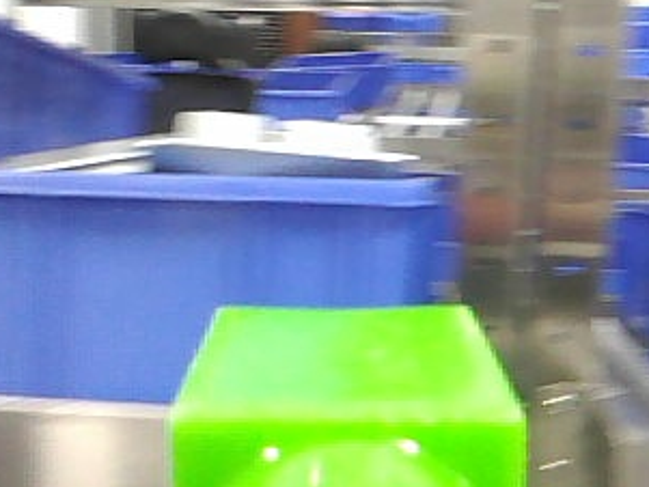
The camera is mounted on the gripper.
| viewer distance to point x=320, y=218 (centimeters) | 67.8 |
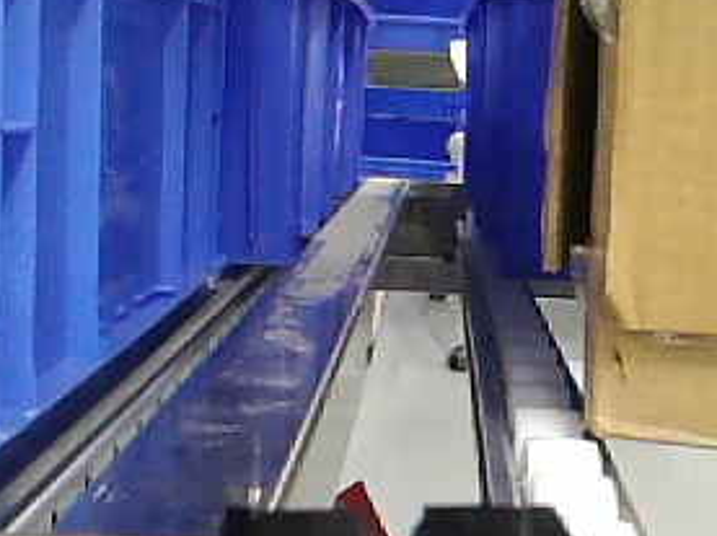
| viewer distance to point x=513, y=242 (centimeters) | 71.4 |
